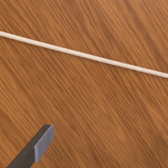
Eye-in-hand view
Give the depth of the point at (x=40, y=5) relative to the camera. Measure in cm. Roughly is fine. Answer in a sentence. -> The distance from the camera to the point at (x=40, y=5) is 19 centimetres.
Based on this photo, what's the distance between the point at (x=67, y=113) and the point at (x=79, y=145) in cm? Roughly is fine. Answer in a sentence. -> The segment joining the point at (x=67, y=113) and the point at (x=79, y=145) has a length of 3 centimetres.
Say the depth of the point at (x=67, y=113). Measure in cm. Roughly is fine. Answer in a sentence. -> In camera coordinates, the point at (x=67, y=113) has a depth of 21 centimetres.
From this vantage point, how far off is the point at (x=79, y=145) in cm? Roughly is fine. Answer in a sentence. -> From where the picture was taken, the point at (x=79, y=145) is about 21 centimetres away.
